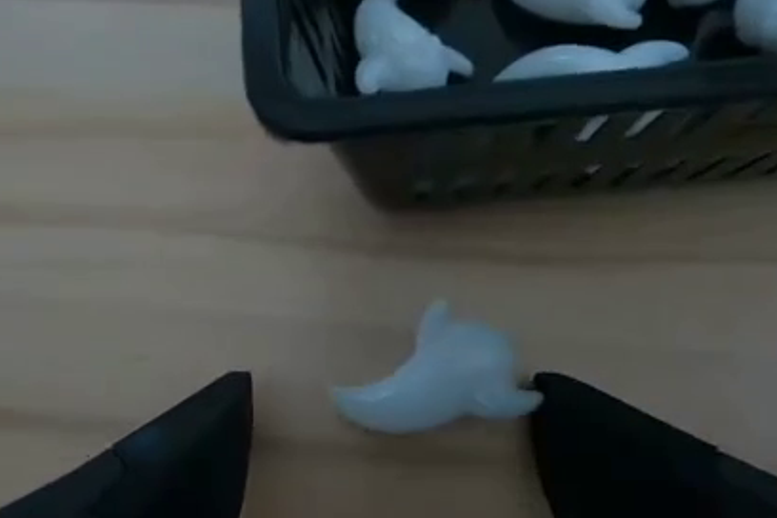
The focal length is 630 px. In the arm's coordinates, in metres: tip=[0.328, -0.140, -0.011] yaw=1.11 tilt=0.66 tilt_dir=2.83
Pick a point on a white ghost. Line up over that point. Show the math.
White ghost: at (433, 376)
Going straight down, the gripper lands at: (396, 389)
Offset right in the picture ≈ 0.007 m
Offset up in the picture ≈ 0.002 m
Picture right, in the arm's axes = (cos(yaw), sin(yaw)) = (cos(1.11), sin(1.11)) = (0.445, 0.896)
Picture up, in the arm's axes = (-sin(yaw), cos(yaw)) = (-0.896, 0.445)
Move = offset right * picture right + offset up * picture up = 0.007 * (0.445, 0.896) + 0.002 * (-0.896, 0.445) = (0.001, 0.007) m
New position = tip + move = (0.328, -0.140) + (0.001, 0.007) = (0.329, -0.133) m
Length of the move = sqrt(0.001^2 + 0.007^2) = 0.007 m
Lined up before moving (within 0.02 m)? 0.007 < 0.02, so yes
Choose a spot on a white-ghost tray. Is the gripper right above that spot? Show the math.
White-ghost tray: at (296, 56)
Going straight down, the gripper lands at: (396, 389)
Offset right in the picture ≈ -0.011 m
Offset up in the picture ≈ 0.037 m
Picture right, in the arm's axes = (cos(yaw), sin(yaw)) = (cos(1.11), sin(1.11)) = (0.445, 0.896)
Picture up, in the arm's axes = (-sin(yaw), cos(yaw)) = (-0.896, 0.445)
Move = offset right * picture right + offset up * picture up = -0.011 * (0.445, 0.896) + 0.037 * (-0.896, 0.445) = (-0.038, 0.007) m
New position = tip + move = (0.328, -0.140) + (-0.038, 0.007) = (0.290, -0.133) m
Length of the move = sqrt((-0.038)^2 + 0.007^2) = 0.039 m
Lined up (within 0.02 m)? 0.039 >= 0.02, so no
